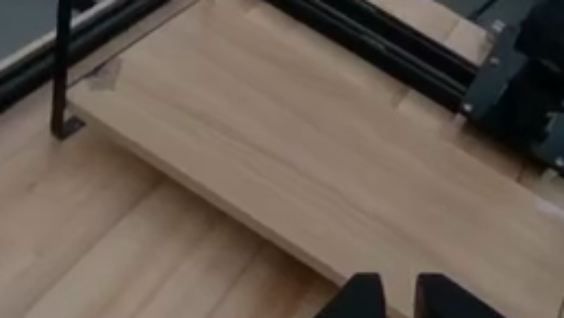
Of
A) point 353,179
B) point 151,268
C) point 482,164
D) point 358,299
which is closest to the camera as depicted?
point 358,299

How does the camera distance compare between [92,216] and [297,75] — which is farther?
[297,75]

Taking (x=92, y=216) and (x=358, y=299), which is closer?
(x=358, y=299)

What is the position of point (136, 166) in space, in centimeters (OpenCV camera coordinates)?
(-11.4, 0.7, 56.9)

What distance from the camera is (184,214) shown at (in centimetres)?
54.9

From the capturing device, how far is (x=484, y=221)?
22.56 inches

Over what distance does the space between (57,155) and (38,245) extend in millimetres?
84

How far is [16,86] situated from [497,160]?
17.44 inches

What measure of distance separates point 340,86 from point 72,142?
0.235m

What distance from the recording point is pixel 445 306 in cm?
9.0

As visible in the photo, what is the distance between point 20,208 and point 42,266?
52 mm

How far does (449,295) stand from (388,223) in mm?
452

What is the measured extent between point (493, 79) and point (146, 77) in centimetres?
36.7

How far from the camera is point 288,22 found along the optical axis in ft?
2.497

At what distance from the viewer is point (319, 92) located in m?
0.625

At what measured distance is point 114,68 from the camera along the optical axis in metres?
0.573

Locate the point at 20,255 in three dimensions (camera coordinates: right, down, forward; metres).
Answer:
(-0.175, 0.066, 0.487)

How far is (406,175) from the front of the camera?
0.584 metres

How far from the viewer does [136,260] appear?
510mm

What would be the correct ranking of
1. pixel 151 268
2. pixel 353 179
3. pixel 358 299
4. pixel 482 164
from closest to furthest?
pixel 358 299 → pixel 151 268 → pixel 353 179 → pixel 482 164

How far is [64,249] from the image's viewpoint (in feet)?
1.638

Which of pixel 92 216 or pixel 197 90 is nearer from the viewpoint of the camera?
pixel 92 216

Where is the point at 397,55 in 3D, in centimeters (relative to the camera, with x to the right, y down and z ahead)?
(12.4, -11.0, 75.2)
